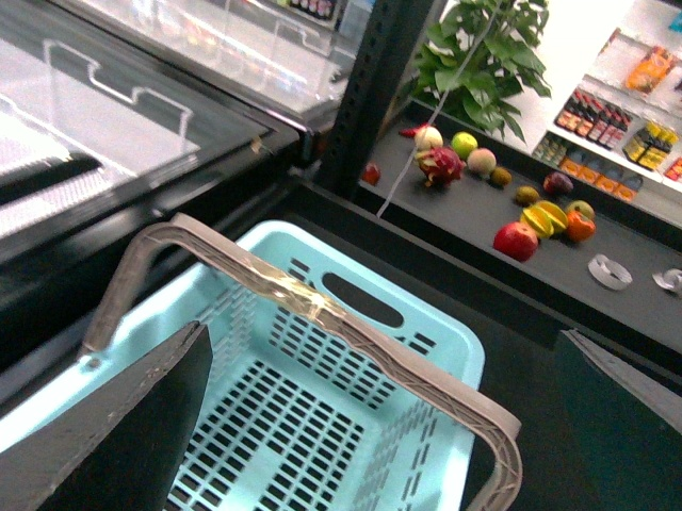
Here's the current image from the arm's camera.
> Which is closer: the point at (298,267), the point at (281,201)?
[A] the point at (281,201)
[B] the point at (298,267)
[B] the point at (298,267)
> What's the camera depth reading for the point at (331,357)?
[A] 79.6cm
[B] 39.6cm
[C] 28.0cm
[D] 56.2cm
[D] 56.2cm
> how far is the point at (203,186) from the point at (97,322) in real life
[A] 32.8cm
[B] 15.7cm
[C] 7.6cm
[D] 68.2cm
[A] 32.8cm
